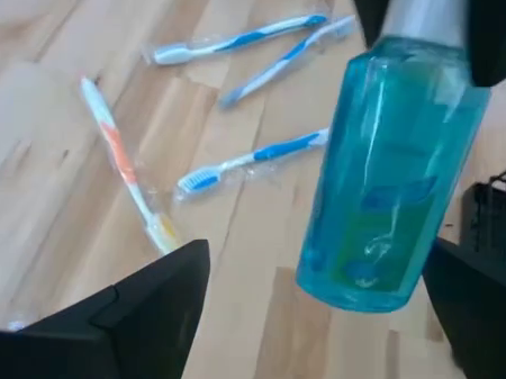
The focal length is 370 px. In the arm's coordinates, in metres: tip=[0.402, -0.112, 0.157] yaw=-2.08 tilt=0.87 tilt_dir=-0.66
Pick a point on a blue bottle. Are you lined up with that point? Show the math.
Blue bottle: at (390, 181)
Where the gripper would land, going straight down: (319, 248)
Error right in the image ~ 0.009 m
Error up in the image ~ 0.006 m
Image right, in the arm's axes = (cos(yaw), sin(yaw)) = (cos(-2.08), sin(-2.08)) = (-0.487, -0.873)
Image up, in the arm's axes = (-sin(yaw), cos(yaw)) = (0.873, -0.487)
Move = error right * image right + error up * image up = 0.009 * (-0.487, -0.873) + 0.006 * (0.873, -0.487) = (0.001, -0.011) m
Goal = tip + move = (0.402, -0.112) + (0.001, -0.011) = (0.403, -0.123) m
Distance to move = sqrt(0.001**2 + (-0.011)**2) = 0.011 m
Lined up (within 0.02 m)? 0.011 < 0.02, so yes
